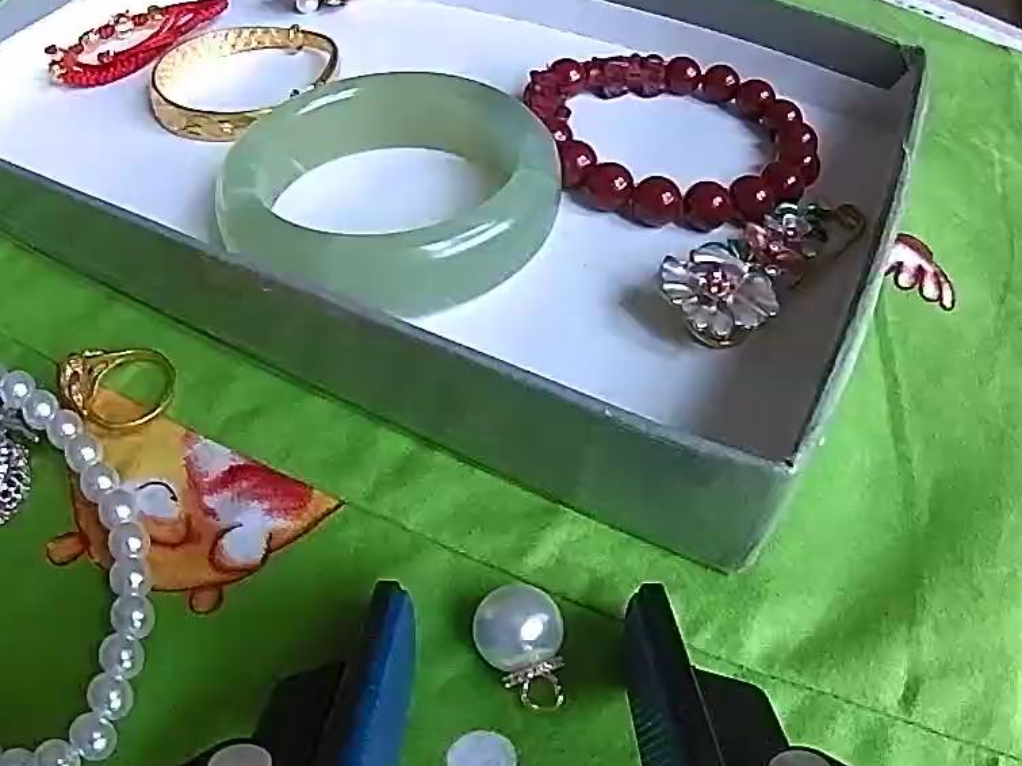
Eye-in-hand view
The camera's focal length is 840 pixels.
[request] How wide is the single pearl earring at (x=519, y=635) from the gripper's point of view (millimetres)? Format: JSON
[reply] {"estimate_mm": 14}
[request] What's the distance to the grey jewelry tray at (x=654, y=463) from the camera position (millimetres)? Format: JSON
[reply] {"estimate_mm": 123}
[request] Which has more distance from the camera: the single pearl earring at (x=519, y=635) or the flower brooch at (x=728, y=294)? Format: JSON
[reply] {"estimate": "flower brooch"}
